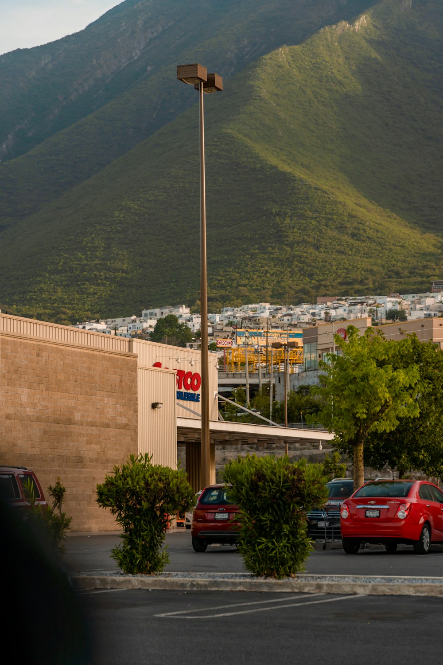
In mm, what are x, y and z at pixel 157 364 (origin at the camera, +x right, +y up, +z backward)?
(-2589, -1299, -38281)

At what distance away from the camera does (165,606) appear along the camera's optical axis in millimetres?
9930

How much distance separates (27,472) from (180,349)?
24501 millimetres

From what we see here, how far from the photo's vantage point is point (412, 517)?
17.6 meters

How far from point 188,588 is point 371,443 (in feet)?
79.7

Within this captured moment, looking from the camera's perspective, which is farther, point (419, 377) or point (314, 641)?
point (419, 377)

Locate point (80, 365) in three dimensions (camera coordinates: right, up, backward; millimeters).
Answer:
(-4588, -1059, -30781)

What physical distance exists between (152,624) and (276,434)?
35.6 meters

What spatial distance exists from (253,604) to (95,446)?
21.5m

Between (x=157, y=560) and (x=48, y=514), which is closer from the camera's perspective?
(x=48, y=514)

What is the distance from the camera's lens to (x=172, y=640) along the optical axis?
7.67m

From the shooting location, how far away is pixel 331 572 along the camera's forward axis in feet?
45.9

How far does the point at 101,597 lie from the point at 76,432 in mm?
20176

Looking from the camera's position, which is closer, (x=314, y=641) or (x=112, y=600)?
(x=314, y=641)

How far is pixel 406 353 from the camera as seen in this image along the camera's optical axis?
3572cm

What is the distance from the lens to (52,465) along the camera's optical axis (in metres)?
28.9

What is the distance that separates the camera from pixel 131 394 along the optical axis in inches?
1331

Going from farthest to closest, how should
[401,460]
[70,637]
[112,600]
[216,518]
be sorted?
[401,460], [216,518], [112,600], [70,637]

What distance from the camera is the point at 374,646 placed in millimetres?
7469

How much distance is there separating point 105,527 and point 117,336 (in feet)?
22.2

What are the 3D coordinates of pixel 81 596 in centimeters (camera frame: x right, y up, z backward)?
(-34, -65, -232)

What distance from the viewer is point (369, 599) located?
1063 centimetres

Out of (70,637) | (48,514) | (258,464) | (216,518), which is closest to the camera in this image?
(70,637)
